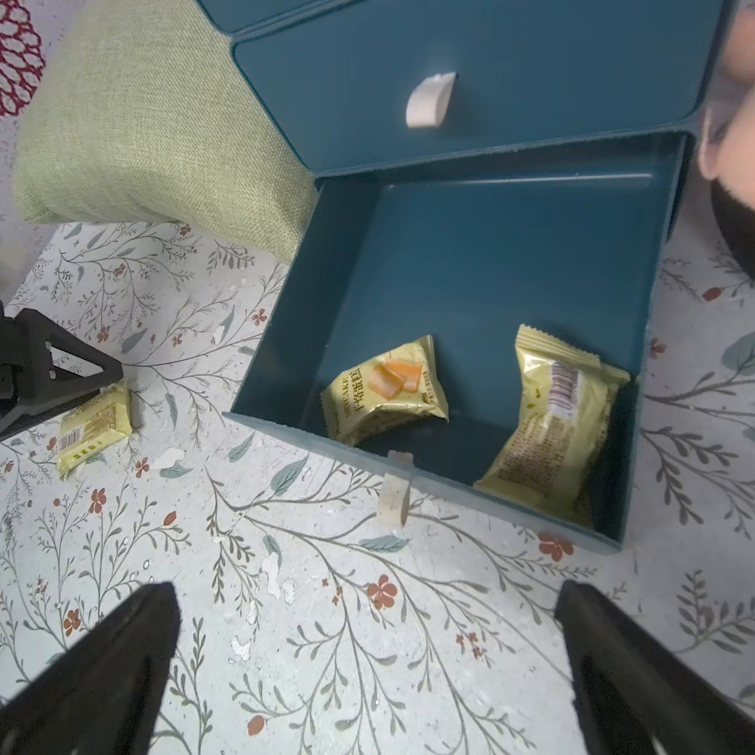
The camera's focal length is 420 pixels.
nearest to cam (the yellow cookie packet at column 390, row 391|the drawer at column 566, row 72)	The drawer
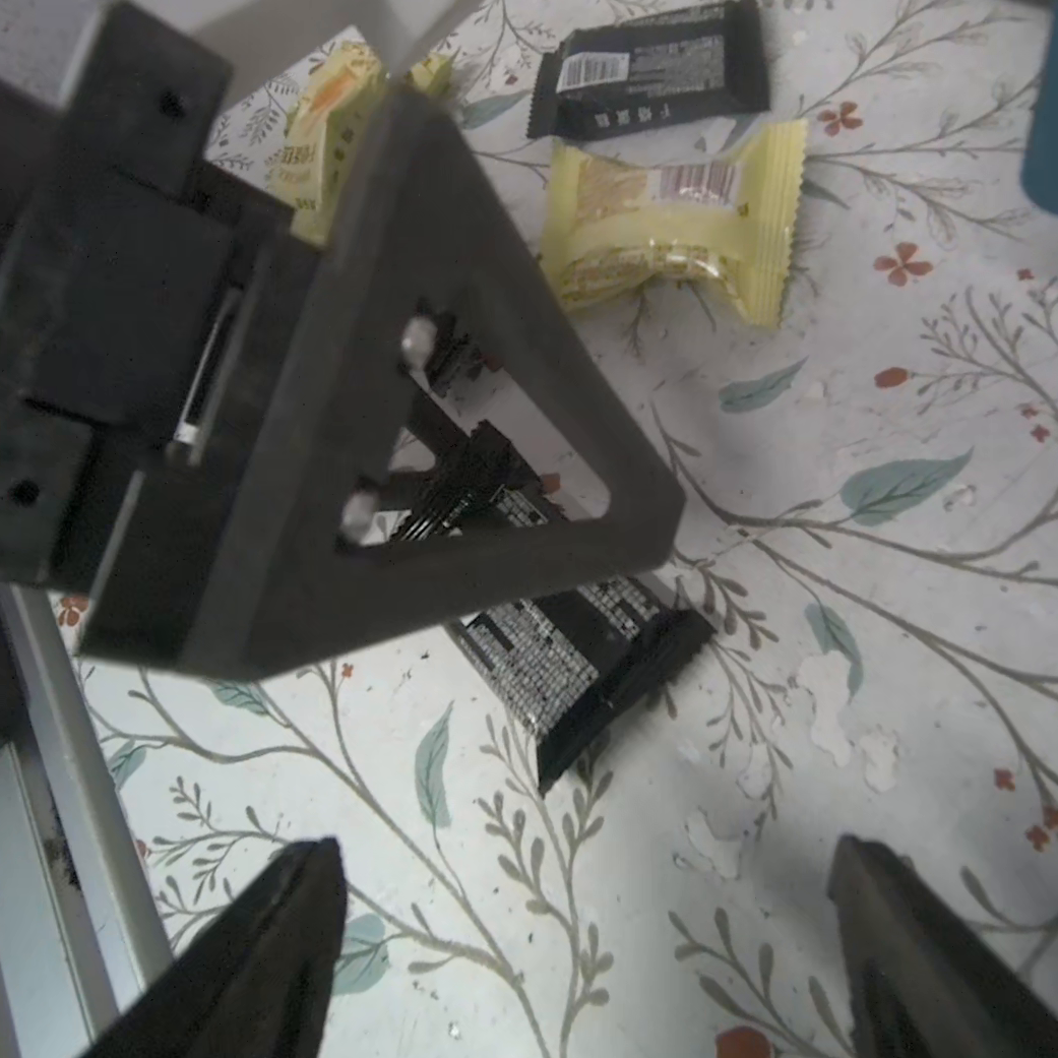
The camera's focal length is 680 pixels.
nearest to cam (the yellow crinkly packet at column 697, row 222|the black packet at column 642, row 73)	The yellow crinkly packet
